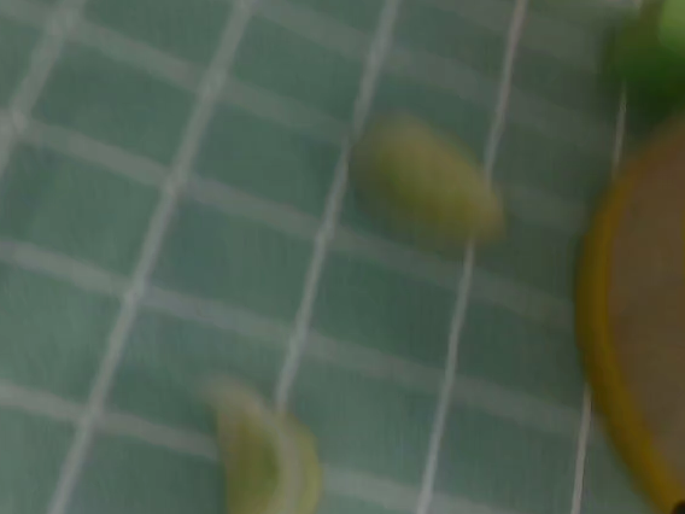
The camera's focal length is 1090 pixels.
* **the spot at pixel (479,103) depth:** 16.3 inches
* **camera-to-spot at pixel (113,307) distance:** 12.3 inches
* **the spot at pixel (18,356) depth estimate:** 11.5 inches
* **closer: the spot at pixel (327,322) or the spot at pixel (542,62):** the spot at pixel (327,322)
